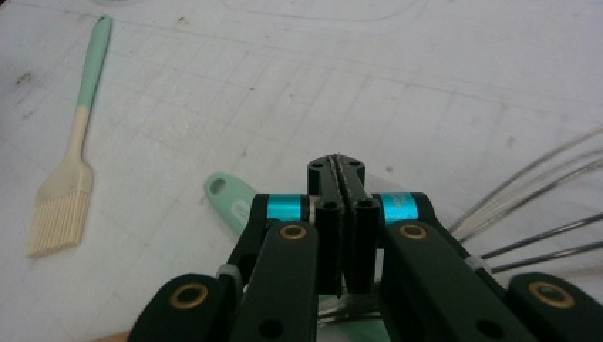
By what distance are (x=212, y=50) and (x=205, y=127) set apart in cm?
6.0

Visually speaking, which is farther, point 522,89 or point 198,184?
point 198,184

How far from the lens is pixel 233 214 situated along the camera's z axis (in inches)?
5.20

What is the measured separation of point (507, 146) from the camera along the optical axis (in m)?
0.112

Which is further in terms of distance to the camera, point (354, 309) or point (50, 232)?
point (50, 232)

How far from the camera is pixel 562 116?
11.0cm

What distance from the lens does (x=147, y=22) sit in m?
0.239

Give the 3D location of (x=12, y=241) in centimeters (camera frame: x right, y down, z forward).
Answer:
(-16.4, 4.0, 17.4)

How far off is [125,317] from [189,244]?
4.0cm

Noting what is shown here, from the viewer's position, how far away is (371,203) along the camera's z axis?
0.248 ft

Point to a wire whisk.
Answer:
[528, 214]

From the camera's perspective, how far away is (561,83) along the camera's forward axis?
0.379 feet

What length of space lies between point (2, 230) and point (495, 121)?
0.868 ft

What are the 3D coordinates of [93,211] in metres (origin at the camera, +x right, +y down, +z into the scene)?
(-0.112, 0.022, 0.164)

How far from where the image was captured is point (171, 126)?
0.174m

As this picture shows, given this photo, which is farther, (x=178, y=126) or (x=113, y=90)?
(x=113, y=90)

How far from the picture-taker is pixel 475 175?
11.1 cm

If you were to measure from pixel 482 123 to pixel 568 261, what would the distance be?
5.4 cm
